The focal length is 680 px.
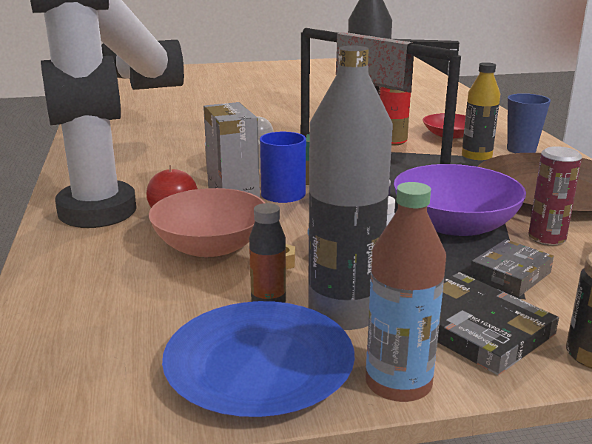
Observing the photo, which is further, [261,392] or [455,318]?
[455,318]

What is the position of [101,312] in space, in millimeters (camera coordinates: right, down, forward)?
(-233, 109, 818)

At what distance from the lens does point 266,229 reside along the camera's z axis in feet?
2.579

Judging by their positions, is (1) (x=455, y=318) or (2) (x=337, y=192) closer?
(2) (x=337, y=192)

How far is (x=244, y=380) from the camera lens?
69.5 centimetres

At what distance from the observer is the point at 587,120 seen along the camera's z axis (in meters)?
2.454

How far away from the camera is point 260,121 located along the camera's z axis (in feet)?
4.378

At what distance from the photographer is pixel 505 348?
0.711 metres

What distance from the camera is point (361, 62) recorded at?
68.6 cm

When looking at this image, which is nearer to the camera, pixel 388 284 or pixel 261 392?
pixel 388 284

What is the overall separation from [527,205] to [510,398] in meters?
0.504

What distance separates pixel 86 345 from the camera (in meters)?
0.757

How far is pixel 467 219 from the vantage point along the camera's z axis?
3.076ft

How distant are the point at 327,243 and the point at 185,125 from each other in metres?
0.844

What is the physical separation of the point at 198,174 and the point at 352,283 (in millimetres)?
555

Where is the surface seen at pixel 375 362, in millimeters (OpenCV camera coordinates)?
(78, 137, 669)

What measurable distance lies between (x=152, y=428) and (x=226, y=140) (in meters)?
0.483

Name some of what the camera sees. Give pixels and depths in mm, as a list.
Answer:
- bowl [467, 197]: 1091 mm
- bottle [482, 115]: 1264 mm
- box [511, 267]: 863 mm
- can [554, 195]: 942 mm
